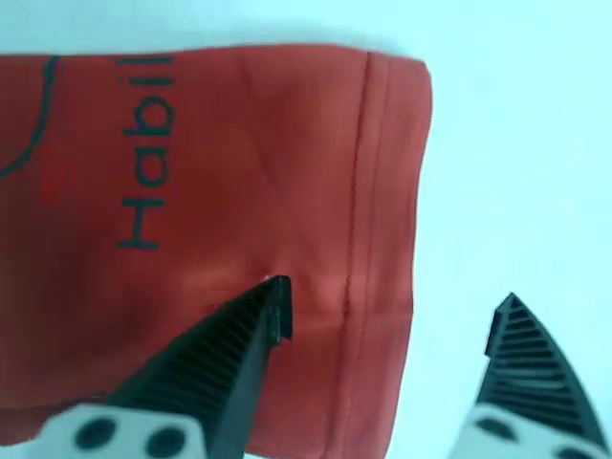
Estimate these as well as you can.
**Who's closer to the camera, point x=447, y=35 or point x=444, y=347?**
point x=447, y=35

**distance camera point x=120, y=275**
5.8 in

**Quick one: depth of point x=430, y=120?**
5.8 in

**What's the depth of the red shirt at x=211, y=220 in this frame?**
5.7 in

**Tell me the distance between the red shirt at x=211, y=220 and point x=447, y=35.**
3.8 in

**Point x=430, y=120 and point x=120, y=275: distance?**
4.6 in

